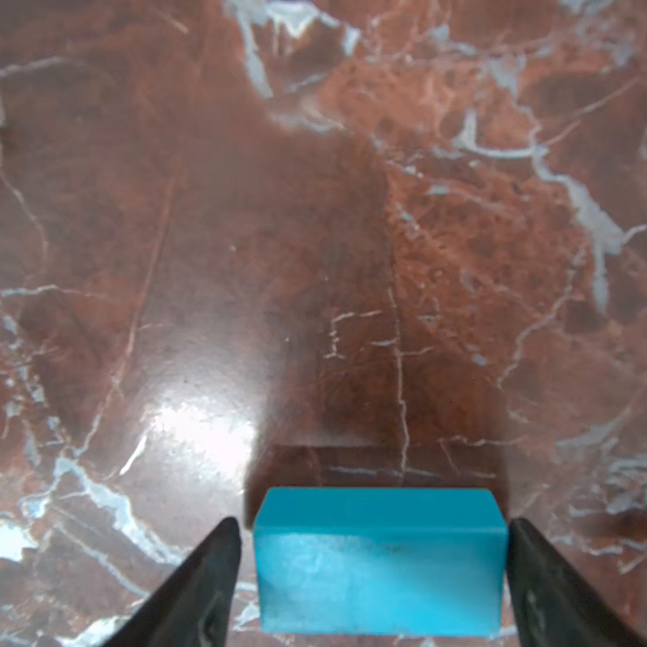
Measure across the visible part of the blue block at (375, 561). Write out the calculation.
Actual span: about 5.9 cm
Edges: (256, 560), (505, 563)
Span in the image = sqrt((505 - 256)^2 + (563 - 560)^2) = 249 px
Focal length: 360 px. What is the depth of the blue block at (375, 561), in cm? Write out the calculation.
Distance = focal length * actual span / span in the image = 360 * 5.9 / 249 = 8.5 cm
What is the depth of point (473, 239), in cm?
8.4
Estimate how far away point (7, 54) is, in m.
0.077
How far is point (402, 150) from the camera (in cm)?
8.0
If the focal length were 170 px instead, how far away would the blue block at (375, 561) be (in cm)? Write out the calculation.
Distance = focal length * actual span / span in the image = 170 * 5.9 / 249 = 4.0 cm
